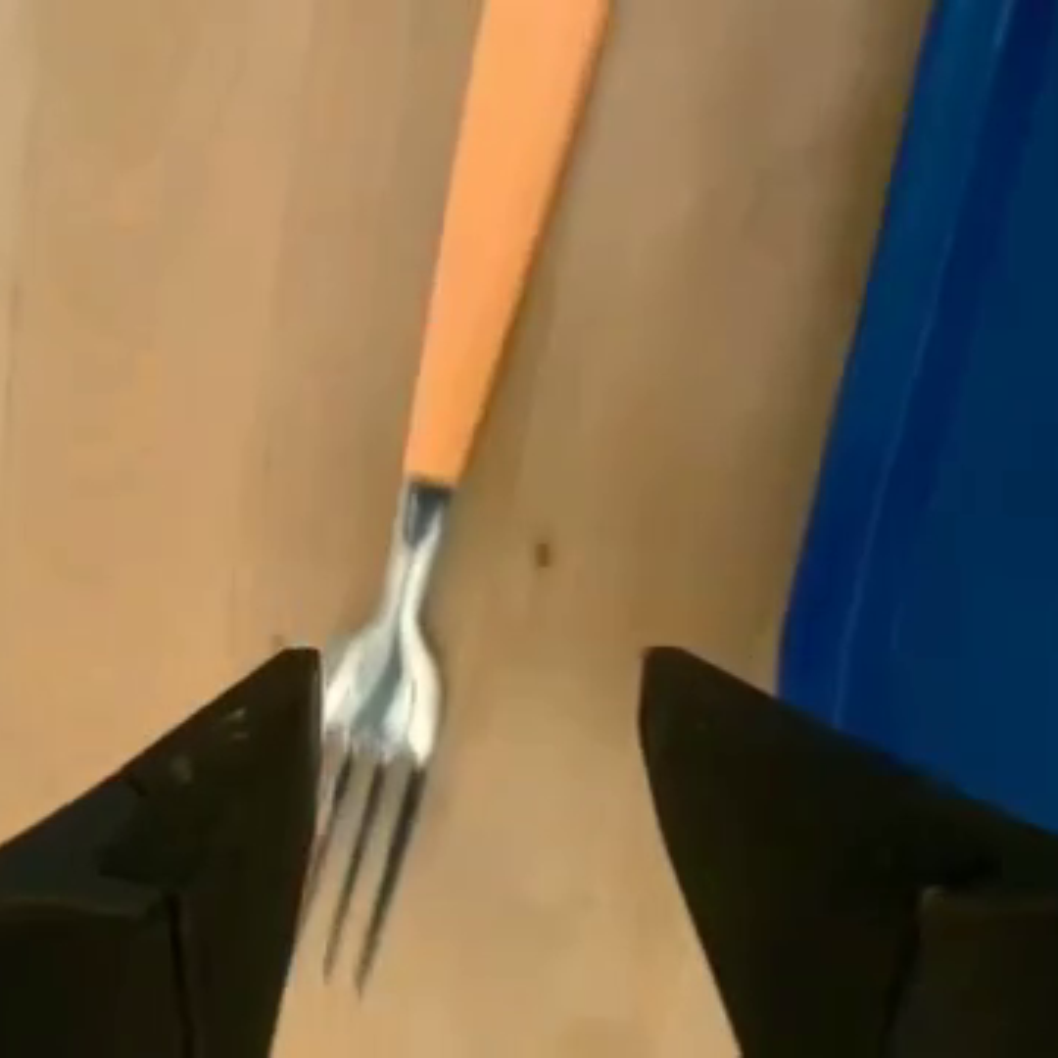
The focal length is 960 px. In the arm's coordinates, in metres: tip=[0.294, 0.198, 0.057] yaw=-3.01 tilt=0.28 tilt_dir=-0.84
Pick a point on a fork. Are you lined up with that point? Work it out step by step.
Fork: at (471, 324)
Spot straight below the gripper: (518, 607)
Gap right in the image ≈ -0.008 m
Gap up in the image ≈ 0.049 m
Image right, in the arm's axes = (cos(yaw), sin(yaw)) = (cos(-3.01), sin(-3.01)) = (-0.991, -0.131)
Image up, in the arm's axes = (-sin(yaw), cos(yaw)) = (0.131, -0.991)
Move = gap right × image right + gap up × image up = -0.008 × (-0.991, -0.131) + 0.049 × (0.131, -0.991) = (0.014, -0.048) m
New position = tip + move = (0.294, 0.198) + (0.014, -0.048) = (0.308, 0.150) m
Distance to move = √(0.014² + (-0.048)²) = 0.050 m
Lined up (within 0.02 m)? 0.050 ≥ 0.02, so no
